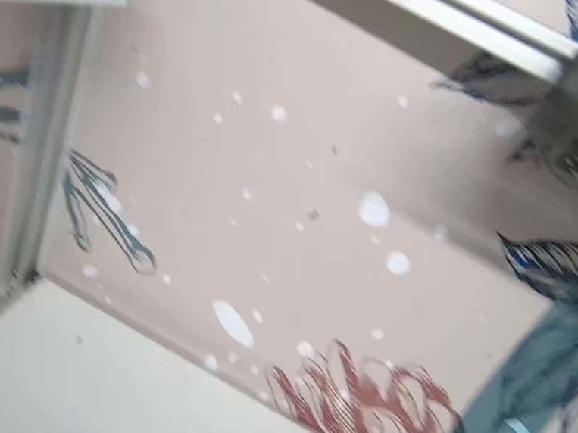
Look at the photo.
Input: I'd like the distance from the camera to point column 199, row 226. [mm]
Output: 575 mm
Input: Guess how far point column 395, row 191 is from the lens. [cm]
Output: 54.0 cm
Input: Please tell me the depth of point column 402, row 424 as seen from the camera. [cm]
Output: 60.6 cm
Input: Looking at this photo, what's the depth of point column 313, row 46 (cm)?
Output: 50.7 cm
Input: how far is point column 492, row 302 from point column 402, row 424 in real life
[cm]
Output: 17.0 cm
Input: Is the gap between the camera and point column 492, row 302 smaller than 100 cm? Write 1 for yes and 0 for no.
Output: 1
